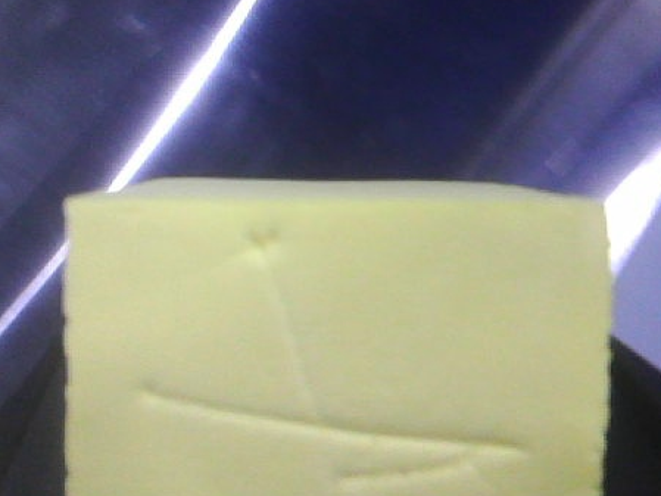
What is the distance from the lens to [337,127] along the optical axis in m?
0.253

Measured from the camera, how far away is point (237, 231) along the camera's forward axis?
79 mm

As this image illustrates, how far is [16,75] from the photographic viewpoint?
0.241 meters

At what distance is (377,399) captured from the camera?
8.1cm

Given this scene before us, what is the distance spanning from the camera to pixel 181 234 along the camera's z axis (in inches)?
3.13

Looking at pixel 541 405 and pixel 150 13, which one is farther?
pixel 150 13

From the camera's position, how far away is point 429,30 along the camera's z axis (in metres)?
0.267

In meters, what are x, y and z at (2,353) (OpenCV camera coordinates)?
(-0.099, 0.032, 0.224)

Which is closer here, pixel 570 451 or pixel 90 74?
pixel 570 451

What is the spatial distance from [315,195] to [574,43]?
22.7 centimetres

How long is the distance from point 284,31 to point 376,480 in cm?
20.7

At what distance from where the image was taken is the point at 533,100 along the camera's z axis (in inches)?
10.45

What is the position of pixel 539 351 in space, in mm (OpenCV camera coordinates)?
(23, 11, 80)

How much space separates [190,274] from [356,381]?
0.022 meters

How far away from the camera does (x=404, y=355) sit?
0.263ft

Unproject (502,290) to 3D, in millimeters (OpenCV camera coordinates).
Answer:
(19, 5, 80)

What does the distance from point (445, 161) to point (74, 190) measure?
0.126 meters

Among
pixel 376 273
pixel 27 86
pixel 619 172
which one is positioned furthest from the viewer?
pixel 619 172

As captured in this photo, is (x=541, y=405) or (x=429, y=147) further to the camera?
(x=429, y=147)

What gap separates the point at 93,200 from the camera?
0.080 metres

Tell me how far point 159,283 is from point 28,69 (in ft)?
0.632

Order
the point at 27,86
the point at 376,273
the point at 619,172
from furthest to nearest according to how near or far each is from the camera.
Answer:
the point at 619,172, the point at 27,86, the point at 376,273
